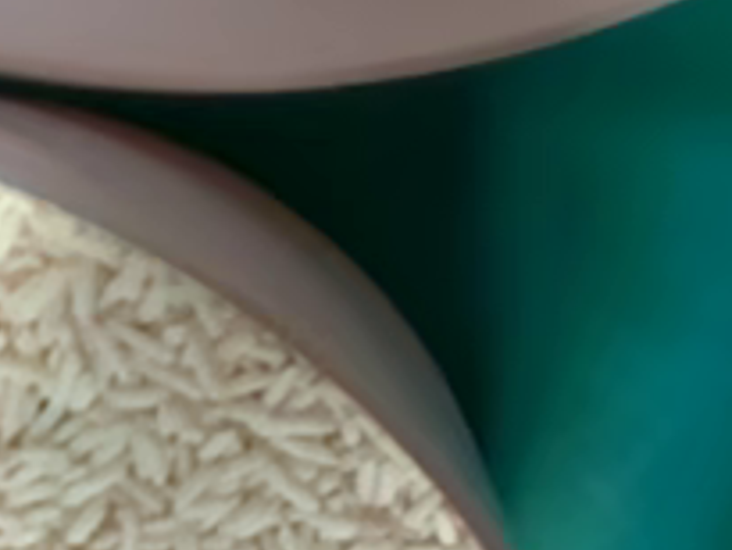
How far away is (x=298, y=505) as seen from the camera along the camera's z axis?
12.2cm

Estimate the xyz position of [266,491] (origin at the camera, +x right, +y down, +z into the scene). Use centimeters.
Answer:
(-1.0, 2.3, 12.3)

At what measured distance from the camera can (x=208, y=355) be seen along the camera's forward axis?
0.119 meters

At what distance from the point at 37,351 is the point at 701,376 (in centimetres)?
6.8

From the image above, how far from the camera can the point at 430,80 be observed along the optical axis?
116 millimetres

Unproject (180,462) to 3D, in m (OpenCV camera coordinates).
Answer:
(-0.019, 0.019, 0.123)

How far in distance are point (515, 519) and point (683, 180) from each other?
4.4 cm

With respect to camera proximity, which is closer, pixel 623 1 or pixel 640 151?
pixel 623 1

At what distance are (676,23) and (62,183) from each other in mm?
58

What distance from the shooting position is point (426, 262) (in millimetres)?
123

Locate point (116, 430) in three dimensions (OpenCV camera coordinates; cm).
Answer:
(-2.5, 1.6, 12.2)

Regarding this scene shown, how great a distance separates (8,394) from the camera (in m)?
0.123

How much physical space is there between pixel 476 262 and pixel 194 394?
0.031 metres

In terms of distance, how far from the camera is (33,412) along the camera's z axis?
0.123 m

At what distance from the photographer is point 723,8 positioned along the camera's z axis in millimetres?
109

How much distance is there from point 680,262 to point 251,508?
5.2cm

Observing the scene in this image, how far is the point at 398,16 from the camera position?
0.098 meters

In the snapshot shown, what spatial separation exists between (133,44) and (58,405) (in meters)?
0.040

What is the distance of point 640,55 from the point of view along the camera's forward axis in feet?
0.367
